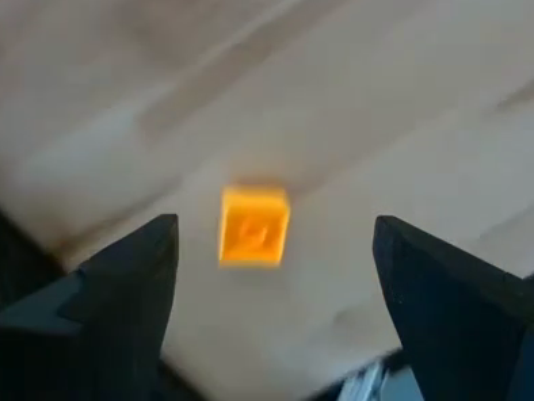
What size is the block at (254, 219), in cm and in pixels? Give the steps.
Real size ≈ 4.2 cm
Edges: (253, 265), (255, 185)
Apparent size = sqrt((255 - 253)^2 + (265 - 185)^2) = 80 px
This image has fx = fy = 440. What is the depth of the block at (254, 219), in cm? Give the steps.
Depth = focal length * real size / apparent size = 440 * 4.2 / 80 = 23.1 cm
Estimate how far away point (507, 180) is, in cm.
25.4
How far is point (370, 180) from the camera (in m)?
0.244
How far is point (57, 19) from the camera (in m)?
0.192
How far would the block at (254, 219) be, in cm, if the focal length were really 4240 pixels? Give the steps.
Depth = focal length * real size / apparent size = 4240 * 4.2 / 80 = 222.6 cm
